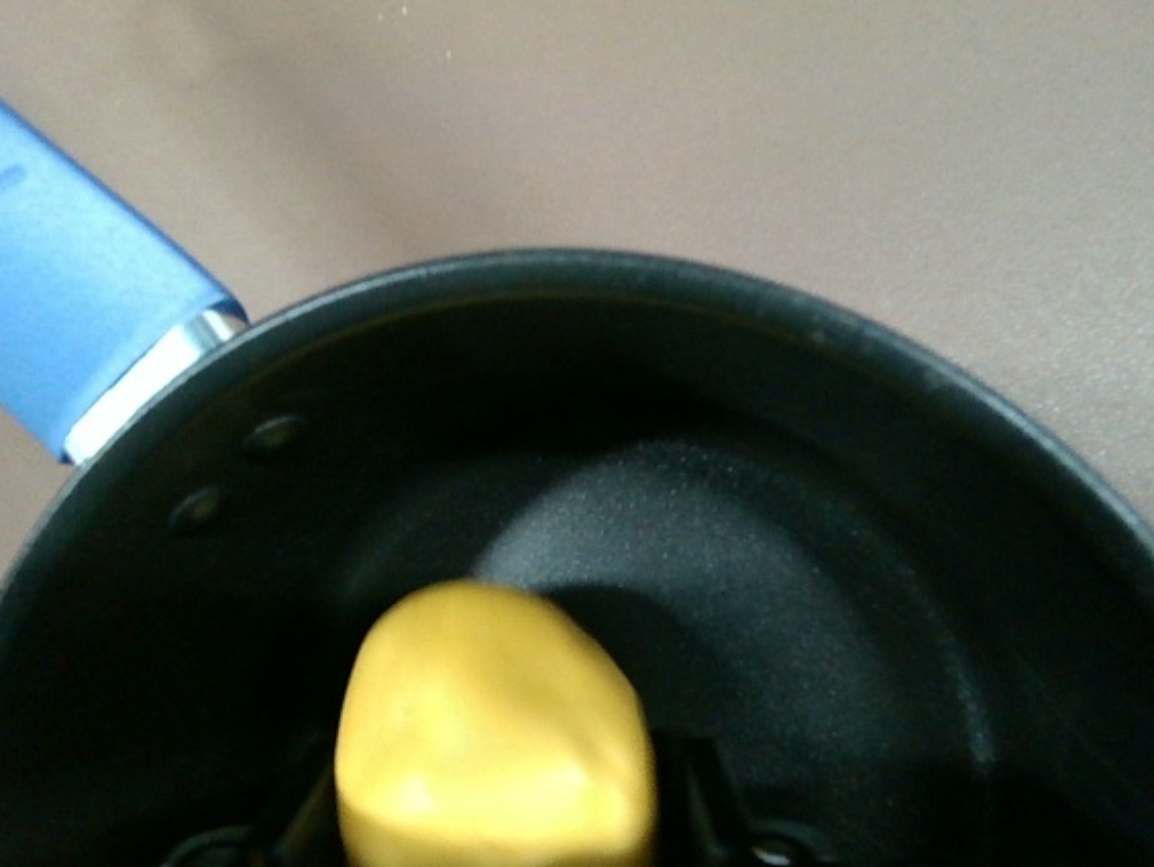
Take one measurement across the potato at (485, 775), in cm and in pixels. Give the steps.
True size ≈ 5.1 cm
Edges: (335, 775), (655, 775)
Apparent size = 655 - 335 = 320 px
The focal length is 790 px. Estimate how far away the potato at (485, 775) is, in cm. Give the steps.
Depth = focal length · true size / apparent size = 790 · 5.1 / 320 = 12.6 cm
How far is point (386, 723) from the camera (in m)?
0.126
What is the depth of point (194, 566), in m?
0.124
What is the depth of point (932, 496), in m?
0.118
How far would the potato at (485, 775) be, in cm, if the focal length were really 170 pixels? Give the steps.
Depth = focal length · true size / apparent size = 170 · 5.1 / 320 = 2.7 cm
